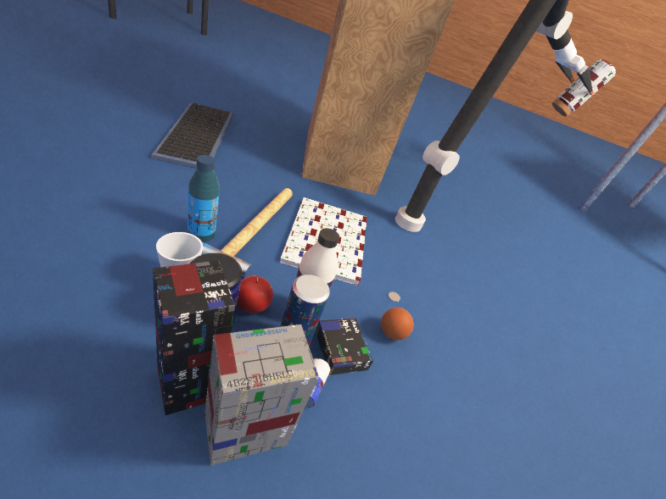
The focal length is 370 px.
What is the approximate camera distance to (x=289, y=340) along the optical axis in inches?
15.47

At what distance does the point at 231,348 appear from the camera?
36.7cm

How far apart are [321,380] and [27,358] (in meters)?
0.379

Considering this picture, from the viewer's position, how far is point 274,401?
1.230 ft

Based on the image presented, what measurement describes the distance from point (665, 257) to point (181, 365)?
155.5cm

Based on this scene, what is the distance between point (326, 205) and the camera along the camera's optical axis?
908 mm

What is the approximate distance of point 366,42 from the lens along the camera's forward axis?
0.798m

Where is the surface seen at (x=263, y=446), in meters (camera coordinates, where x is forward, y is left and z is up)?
(0.448, 0.085, -0.239)

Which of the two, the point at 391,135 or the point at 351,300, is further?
the point at 391,135

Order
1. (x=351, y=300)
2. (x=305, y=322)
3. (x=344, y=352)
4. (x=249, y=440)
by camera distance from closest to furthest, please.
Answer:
(x=249, y=440) → (x=305, y=322) → (x=344, y=352) → (x=351, y=300)

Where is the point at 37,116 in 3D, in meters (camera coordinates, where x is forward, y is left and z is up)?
(0.882, 0.706, 0.318)

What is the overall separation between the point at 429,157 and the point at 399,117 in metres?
0.138

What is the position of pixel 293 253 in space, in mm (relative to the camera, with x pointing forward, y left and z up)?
(739, 80, -9)

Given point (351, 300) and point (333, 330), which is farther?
point (351, 300)

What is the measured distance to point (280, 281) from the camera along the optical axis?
69.0 centimetres

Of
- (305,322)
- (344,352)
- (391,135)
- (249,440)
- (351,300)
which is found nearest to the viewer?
(249,440)

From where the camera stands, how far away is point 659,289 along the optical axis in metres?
1.078

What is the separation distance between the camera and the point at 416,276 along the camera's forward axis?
813mm

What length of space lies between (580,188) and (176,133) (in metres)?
1.580

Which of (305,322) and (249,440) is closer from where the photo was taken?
(249,440)

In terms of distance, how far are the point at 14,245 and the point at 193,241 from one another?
28.3 cm

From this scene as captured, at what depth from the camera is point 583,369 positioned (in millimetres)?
733

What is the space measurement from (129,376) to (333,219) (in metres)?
0.524
